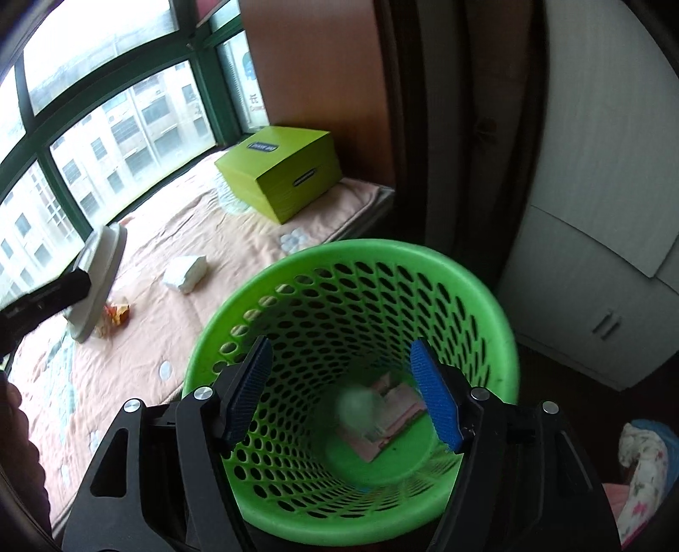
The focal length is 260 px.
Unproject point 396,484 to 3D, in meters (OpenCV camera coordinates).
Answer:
(0.070, 0.272, 0.252)

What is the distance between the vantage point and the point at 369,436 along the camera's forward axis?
1.051 feet

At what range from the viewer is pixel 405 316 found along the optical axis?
0.29m

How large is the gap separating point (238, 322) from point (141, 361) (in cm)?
16.4

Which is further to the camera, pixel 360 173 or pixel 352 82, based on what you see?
pixel 360 173

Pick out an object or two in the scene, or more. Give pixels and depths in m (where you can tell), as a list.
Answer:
- basket (297, 272): 0.286 m
- flowered cloth (641, 462)

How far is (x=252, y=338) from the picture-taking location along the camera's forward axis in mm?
276

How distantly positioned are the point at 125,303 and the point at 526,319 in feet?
3.17

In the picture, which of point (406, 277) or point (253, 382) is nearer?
point (253, 382)

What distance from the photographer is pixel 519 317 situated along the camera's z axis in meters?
0.65

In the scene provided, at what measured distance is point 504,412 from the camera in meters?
0.06

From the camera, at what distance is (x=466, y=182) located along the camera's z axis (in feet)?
2.02

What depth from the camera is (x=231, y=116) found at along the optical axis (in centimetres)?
76.5

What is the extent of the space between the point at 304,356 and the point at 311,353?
0.42 inches

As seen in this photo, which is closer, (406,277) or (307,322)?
(406,277)

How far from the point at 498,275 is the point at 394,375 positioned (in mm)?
585

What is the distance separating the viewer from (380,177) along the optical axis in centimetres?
39.8

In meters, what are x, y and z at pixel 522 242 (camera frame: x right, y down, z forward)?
(0.424, -0.075, 0.506)
